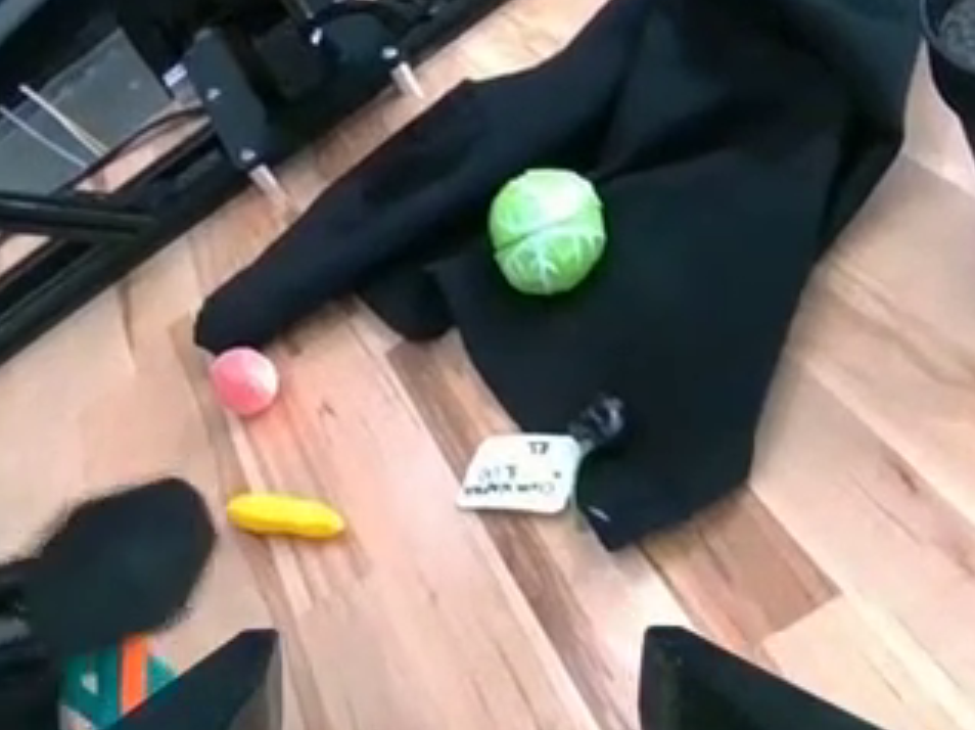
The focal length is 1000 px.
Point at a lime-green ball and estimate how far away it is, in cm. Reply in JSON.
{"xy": [550, 222], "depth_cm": 42.0}
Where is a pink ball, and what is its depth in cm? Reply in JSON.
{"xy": [243, 369], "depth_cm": 49.6}
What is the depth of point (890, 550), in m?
0.32
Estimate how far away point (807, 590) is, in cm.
32.0
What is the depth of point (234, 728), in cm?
8.1
